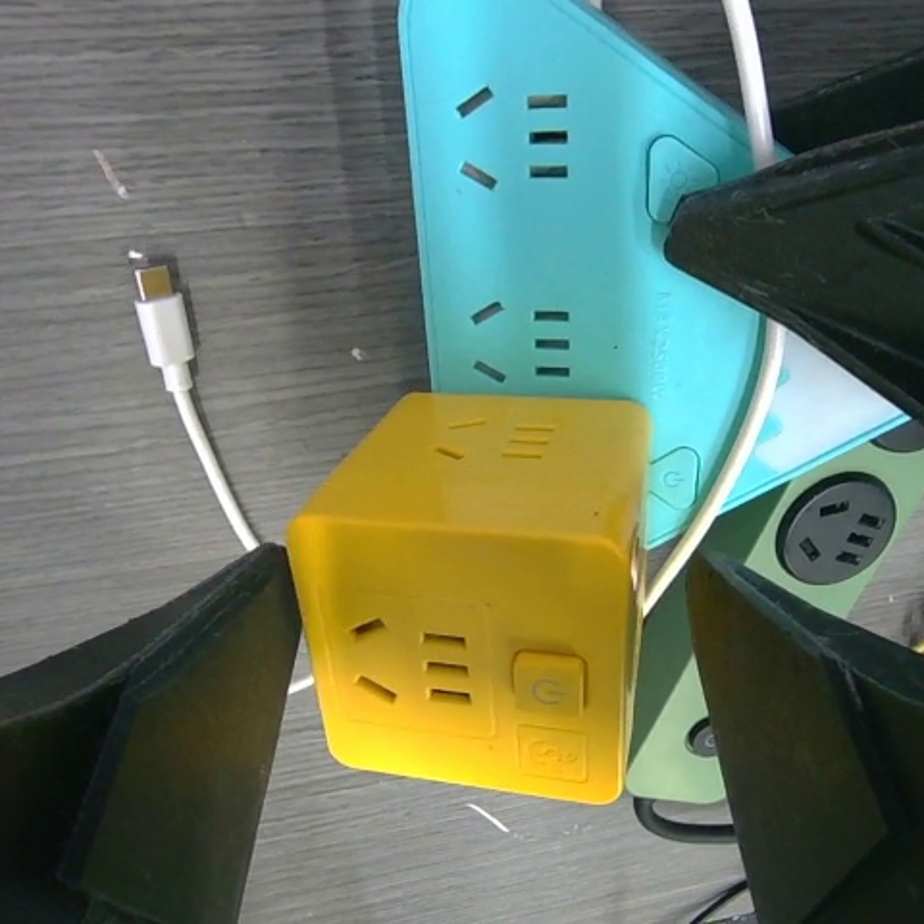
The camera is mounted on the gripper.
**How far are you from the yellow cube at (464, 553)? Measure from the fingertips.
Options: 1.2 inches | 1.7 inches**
1.2 inches

